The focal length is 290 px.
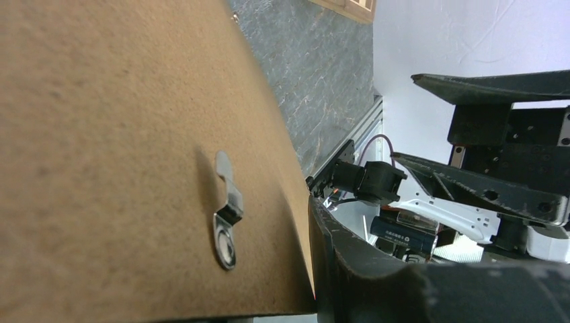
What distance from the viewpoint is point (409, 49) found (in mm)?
707

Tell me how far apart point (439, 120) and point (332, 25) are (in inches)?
16.89

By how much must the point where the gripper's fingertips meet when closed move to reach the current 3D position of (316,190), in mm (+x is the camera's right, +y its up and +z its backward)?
(57, -39, -462)

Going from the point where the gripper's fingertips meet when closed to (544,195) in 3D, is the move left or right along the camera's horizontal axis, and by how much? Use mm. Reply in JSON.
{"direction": "right", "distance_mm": 190}

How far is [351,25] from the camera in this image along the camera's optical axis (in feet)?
1.931

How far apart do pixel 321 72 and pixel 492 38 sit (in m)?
0.380

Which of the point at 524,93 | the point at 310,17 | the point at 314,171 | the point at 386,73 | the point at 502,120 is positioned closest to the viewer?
the point at 524,93

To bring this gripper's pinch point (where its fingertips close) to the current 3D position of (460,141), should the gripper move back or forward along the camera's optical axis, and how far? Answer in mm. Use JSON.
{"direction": "forward", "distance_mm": 132}

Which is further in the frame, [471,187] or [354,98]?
[354,98]

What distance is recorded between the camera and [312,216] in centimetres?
11.1

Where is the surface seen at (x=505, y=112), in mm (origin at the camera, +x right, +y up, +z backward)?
(191, 45, -256)

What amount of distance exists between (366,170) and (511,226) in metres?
0.279

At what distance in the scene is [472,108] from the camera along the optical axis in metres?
0.277

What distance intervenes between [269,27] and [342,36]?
22.1cm

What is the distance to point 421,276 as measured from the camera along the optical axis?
32 millimetres

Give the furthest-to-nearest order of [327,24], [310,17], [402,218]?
[402,218], [327,24], [310,17]

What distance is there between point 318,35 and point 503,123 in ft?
1.107

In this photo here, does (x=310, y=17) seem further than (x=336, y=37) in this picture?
No

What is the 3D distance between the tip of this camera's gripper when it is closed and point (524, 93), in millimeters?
217

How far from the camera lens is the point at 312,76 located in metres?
0.515

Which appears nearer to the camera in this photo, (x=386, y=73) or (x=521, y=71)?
(x=521, y=71)

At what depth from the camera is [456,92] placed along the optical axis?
0.253m

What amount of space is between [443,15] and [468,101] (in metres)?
0.477

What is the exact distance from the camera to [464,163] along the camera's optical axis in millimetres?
283

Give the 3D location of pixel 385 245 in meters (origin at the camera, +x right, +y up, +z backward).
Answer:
(0.335, -0.288, -1.017)

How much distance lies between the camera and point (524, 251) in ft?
1.676

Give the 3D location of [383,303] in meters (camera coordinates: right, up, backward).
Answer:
(0.013, -0.020, -0.041)
